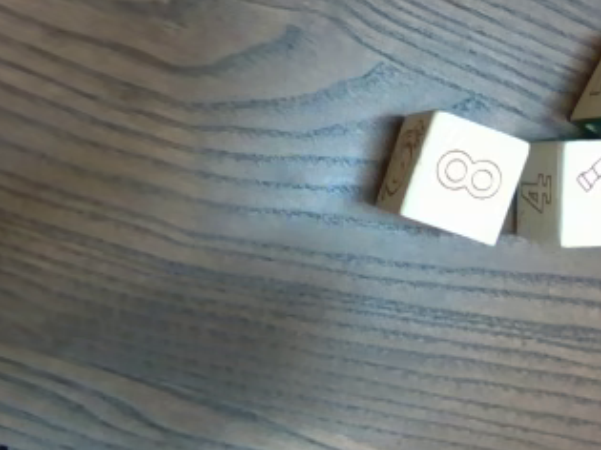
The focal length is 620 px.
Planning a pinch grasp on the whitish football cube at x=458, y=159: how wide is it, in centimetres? 3.6 centimetres
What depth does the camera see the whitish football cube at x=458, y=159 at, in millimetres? 170 millimetres
